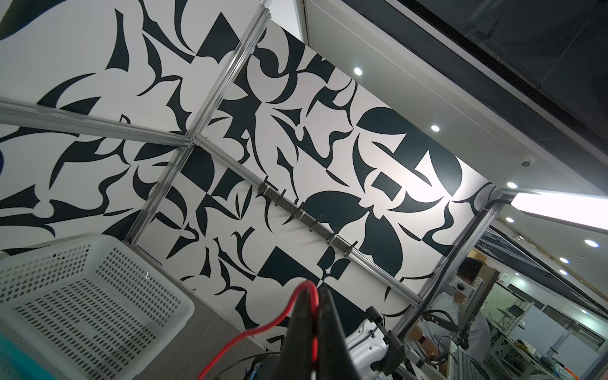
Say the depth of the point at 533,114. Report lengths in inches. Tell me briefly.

69.7 inches.

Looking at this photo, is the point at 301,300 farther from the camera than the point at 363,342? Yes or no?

no

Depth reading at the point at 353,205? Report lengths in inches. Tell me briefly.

30.6 inches from the camera.

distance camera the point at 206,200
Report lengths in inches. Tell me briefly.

Roughly 31.9 inches.

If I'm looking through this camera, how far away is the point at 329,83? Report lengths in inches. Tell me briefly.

Estimated at 29.6 inches.

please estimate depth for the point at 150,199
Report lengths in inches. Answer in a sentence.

It's 31.2 inches away.

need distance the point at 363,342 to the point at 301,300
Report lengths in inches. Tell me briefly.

Approximately 17.9 inches.

